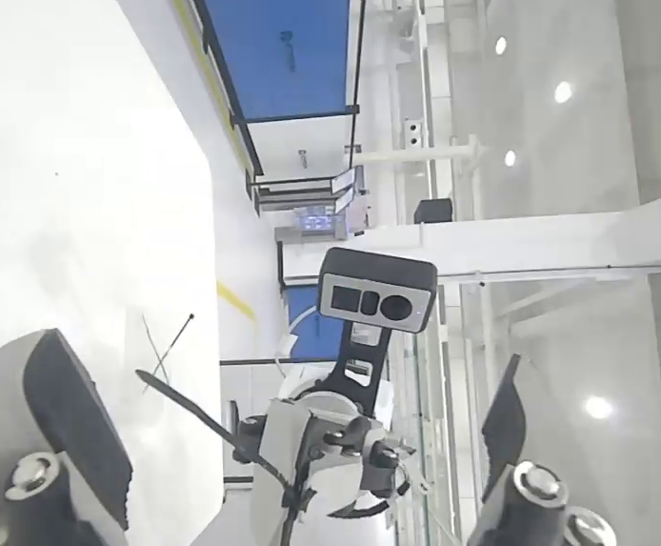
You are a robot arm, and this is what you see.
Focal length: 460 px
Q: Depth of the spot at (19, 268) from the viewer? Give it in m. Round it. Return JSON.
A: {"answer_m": 0.3}
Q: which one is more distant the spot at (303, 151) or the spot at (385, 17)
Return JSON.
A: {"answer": "spot at (385, 17)"}
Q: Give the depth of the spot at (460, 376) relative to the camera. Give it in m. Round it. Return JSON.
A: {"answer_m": 5.0}
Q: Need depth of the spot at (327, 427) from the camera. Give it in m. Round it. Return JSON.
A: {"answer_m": 0.2}
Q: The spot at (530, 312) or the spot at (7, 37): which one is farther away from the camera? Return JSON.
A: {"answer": "spot at (530, 312)"}
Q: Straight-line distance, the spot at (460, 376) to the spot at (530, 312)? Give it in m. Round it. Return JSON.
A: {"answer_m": 1.0}
